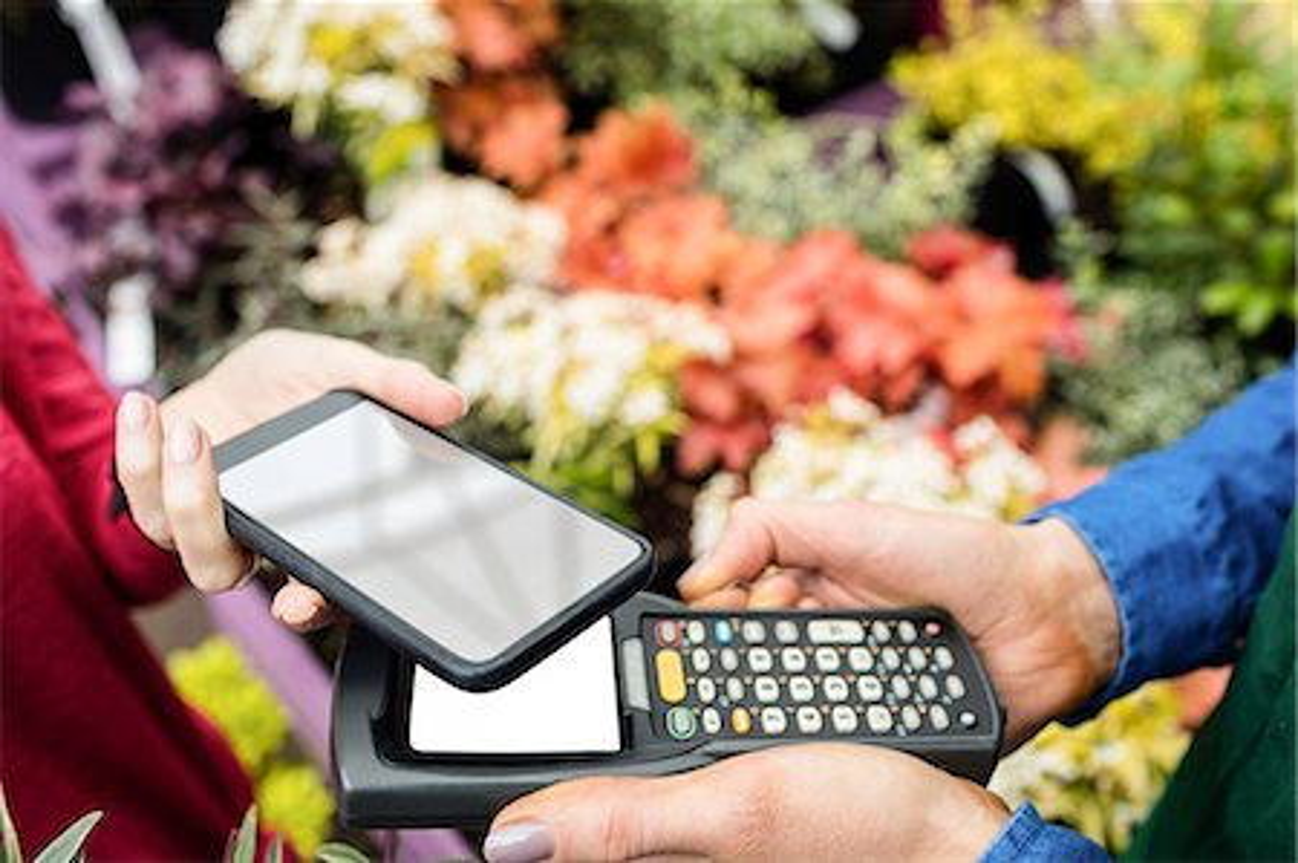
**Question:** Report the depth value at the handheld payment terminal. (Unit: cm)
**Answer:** 67.3

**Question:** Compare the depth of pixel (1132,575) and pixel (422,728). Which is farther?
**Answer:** pixel (1132,575)

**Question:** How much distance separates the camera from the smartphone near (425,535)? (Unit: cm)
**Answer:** 67.0

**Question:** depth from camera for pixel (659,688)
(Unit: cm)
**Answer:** 67.8

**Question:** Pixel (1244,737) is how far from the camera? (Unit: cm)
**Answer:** 71.9

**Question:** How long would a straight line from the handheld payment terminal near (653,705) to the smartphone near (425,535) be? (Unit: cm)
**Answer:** 9.0

